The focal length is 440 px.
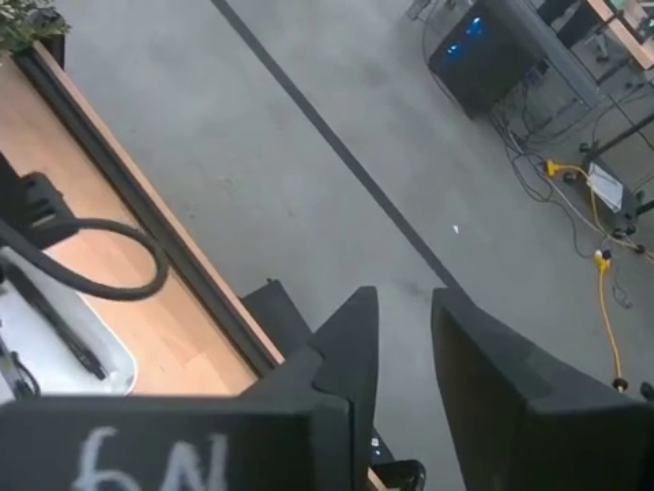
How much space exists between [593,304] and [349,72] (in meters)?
1.866

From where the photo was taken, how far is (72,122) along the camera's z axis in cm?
49.6

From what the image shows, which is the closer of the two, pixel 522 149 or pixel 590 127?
pixel 522 149

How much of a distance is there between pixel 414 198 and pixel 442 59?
1.084 metres

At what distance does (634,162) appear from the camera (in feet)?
11.249

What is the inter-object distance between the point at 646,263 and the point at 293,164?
8.703 feet

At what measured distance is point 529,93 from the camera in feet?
9.089

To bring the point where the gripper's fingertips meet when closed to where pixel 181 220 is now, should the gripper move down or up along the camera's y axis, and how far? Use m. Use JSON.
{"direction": "up", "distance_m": 0.102}

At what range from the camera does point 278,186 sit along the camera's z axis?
1.732 meters

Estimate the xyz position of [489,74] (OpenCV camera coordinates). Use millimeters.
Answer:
(940, -987, 2472)

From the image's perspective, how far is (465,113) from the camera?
8.617 feet

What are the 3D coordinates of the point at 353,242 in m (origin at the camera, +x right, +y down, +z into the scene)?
(0.110, -0.015, 1.783)

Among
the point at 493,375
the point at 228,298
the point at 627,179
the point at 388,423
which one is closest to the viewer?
the point at 493,375

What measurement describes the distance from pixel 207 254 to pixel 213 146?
0.444 meters

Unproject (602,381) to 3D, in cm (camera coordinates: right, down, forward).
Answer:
(141.6, 69.6, 216.4)

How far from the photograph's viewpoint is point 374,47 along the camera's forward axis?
2.475 metres

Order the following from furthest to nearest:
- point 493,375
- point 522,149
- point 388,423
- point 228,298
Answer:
1. point 522,149
2. point 388,423
3. point 228,298
4. point 493,375

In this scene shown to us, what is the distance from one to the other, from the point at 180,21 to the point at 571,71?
2006 millimetres

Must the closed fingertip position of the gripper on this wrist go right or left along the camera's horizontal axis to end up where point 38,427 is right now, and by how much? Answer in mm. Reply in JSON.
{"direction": "left", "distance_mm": 40}

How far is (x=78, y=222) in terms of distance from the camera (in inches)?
11.89

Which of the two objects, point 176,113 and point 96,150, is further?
point 176,113

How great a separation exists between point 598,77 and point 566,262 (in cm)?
108.7

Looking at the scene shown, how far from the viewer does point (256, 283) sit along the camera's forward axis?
4.961 feet

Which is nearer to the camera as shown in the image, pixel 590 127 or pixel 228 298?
pixel 228 298

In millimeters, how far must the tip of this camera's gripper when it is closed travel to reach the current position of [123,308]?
403

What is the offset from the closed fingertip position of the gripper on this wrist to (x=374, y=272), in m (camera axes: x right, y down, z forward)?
(0.173, 0.088, 1.657)

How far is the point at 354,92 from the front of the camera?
7.257ft
